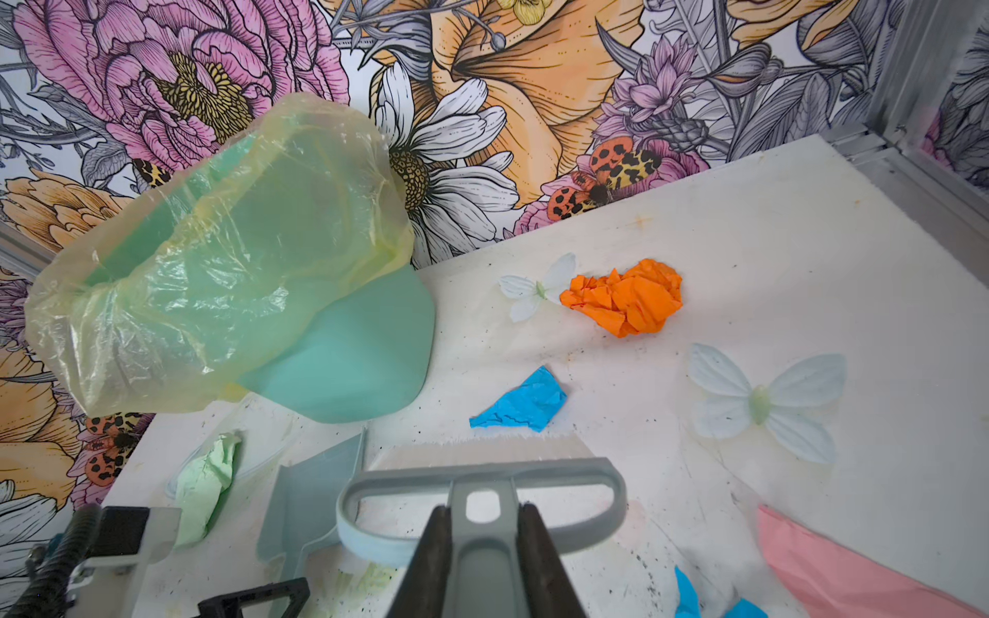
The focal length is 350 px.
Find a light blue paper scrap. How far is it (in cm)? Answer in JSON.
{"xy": [527, 406], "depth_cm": 34.6}
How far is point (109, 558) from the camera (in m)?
0.227
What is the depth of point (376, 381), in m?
0.366
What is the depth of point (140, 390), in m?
0.251
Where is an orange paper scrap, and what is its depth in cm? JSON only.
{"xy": [630, 303], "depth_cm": 35.3}
